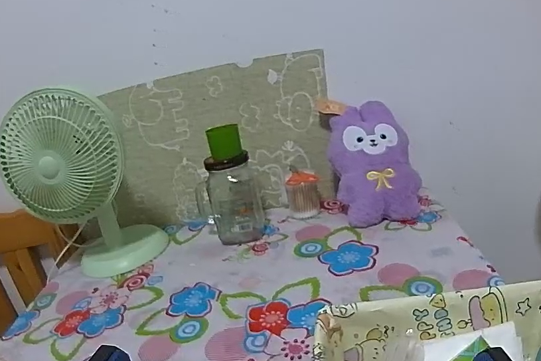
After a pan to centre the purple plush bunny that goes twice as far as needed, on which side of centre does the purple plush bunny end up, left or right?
left
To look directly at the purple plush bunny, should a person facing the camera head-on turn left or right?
left
